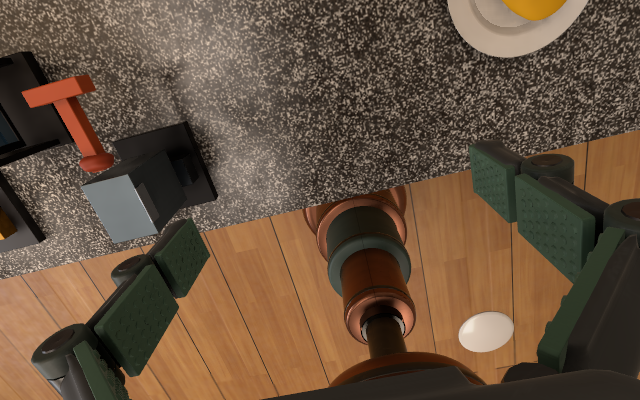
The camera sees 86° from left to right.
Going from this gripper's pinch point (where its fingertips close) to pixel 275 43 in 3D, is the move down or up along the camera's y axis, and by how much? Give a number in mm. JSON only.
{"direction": "up", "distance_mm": 321}

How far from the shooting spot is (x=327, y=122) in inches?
29.98

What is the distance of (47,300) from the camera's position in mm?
2119

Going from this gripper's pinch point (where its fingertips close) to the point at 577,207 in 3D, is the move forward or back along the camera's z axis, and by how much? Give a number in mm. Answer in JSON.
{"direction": "back", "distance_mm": 76}

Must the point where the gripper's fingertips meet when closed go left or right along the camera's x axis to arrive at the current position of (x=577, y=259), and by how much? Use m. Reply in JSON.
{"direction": "right", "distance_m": 0.067}

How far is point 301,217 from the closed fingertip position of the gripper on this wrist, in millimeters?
1730

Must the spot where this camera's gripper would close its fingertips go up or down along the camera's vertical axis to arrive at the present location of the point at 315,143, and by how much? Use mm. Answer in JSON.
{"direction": "up", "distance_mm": 132}

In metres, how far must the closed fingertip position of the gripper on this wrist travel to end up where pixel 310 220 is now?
1.52

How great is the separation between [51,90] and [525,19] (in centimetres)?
84.8

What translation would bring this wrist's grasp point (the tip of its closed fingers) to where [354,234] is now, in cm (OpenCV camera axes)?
(11.4, 11.6, 100.2)

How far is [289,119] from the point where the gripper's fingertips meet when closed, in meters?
0.62

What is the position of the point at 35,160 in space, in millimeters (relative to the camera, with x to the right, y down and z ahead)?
(-660, -92, 792)

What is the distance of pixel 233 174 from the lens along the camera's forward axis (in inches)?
31.91

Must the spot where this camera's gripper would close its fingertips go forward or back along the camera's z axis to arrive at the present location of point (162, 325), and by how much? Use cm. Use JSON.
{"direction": "back", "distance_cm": 3.6}

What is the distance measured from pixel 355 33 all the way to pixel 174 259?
66.1cm

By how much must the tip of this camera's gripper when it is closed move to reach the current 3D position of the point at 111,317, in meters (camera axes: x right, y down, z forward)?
(-0.073, 0.036, -0.058)

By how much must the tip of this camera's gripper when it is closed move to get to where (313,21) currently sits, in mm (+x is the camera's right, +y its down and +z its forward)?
(-17, -357, 508)

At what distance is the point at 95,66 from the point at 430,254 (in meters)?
1.81

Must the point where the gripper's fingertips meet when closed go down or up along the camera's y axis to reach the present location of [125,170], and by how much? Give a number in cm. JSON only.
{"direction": "up", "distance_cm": 5.4}

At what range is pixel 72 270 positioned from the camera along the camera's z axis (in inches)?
79.84
